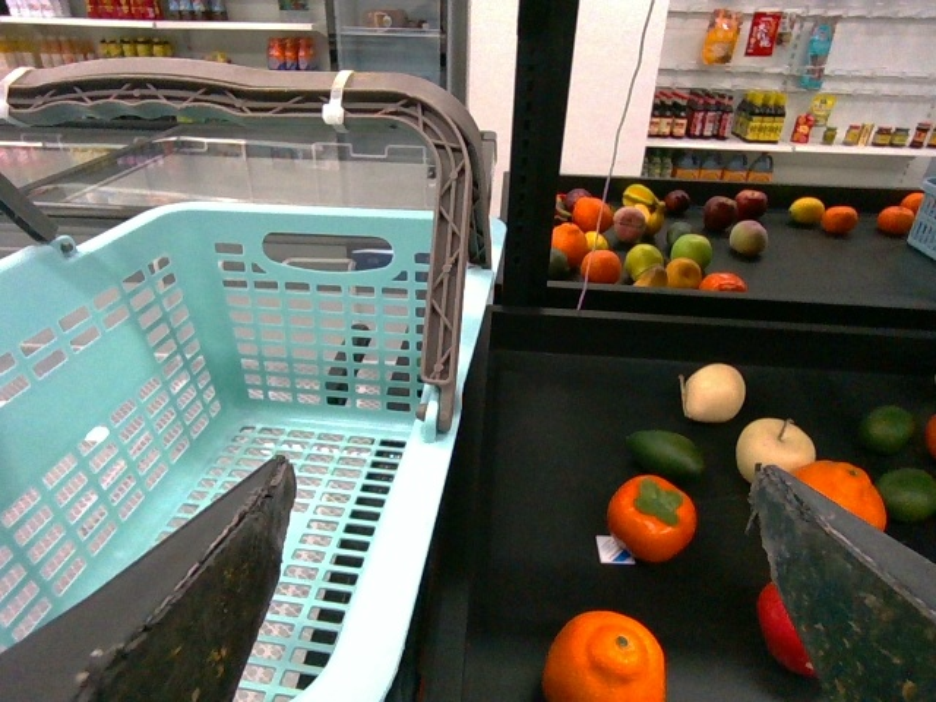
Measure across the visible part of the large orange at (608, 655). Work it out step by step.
True size ≈ 8.7 cm
Endpoints: (547, 655), (663, 655)
Size in the image = 663 - 547 = 116 px
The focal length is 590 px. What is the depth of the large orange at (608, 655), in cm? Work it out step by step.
Distance = focal length · true size / size in the image = 590 · 8.7 / 116 = 44.2 cm
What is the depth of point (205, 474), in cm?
46.3
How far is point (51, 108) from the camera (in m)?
0.24
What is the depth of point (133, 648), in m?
0.06
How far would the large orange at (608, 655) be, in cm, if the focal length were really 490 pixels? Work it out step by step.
Distance = focal length · true size / size in the image = 490 · 8.7 / 116 = 36.8 cm
